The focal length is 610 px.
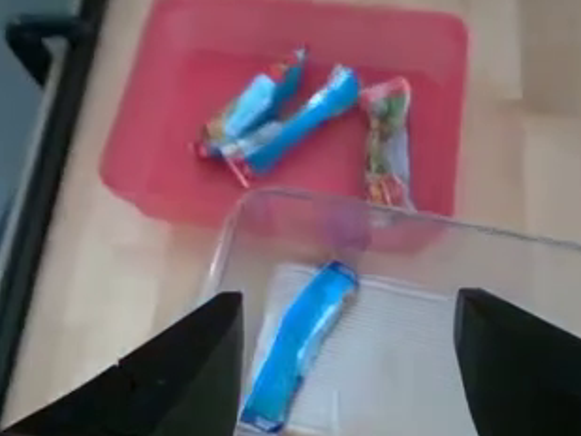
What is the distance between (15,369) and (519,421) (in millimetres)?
448

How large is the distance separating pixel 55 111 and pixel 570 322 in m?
0.448

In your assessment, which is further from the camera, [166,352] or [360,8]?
[360,8]

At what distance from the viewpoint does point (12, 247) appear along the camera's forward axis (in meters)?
0.469

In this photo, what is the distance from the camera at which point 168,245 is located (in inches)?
19.02

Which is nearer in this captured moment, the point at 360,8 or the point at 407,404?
the point at 407,404

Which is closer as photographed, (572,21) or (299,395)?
(299,395)

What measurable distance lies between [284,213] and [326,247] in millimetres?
43

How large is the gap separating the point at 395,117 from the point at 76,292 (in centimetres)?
28.6

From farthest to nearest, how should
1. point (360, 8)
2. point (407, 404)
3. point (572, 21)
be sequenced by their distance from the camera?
point (572, 21) → point (360, 8) → point (407, 404)

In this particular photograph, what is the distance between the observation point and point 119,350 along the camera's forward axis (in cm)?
45.3

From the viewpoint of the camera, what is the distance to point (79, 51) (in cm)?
54.1

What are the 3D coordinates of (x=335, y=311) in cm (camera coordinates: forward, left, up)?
(42.8, -3.1, -6.5)

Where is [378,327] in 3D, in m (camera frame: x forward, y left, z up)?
(0.448, -0.065, -0.081)

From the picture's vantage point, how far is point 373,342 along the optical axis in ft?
1.457

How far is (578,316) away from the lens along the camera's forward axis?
0.446m

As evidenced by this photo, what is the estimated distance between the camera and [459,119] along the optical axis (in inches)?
19.05

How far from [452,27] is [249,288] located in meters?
0.256

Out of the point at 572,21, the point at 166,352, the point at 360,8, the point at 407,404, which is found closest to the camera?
the point at 166,352

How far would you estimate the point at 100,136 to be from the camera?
0.522m

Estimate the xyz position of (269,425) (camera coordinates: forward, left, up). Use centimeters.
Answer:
(39.0, 1.4, -13.4)

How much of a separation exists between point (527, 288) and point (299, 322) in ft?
0.576

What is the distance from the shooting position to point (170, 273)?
0.474m
